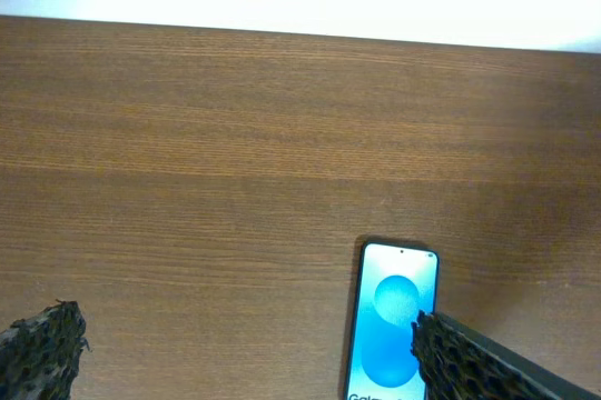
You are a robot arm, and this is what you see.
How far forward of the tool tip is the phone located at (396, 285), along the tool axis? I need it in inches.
8.0 inches.
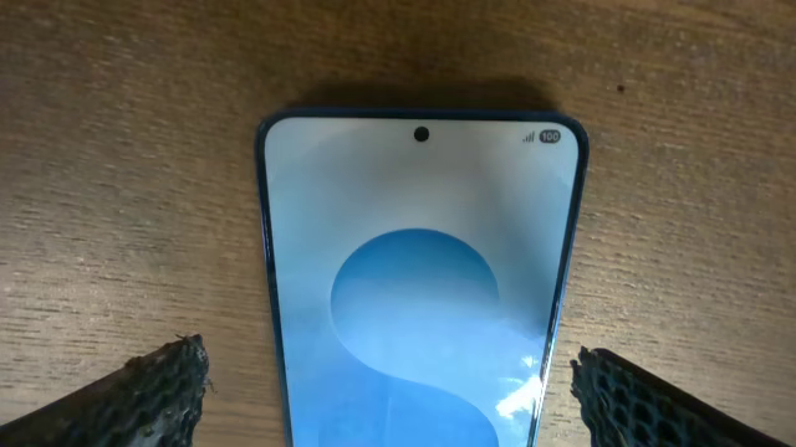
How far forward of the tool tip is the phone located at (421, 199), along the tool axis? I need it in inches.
0.7 inches.
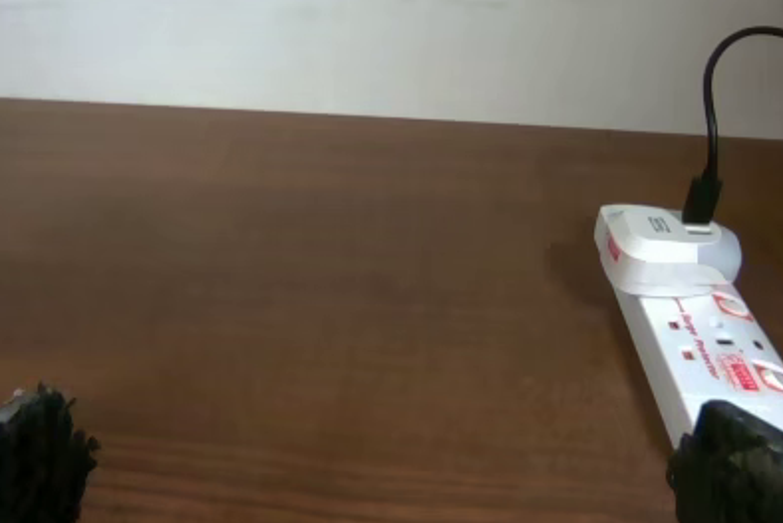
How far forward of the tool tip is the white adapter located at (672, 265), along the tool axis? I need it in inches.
8.9 inches.
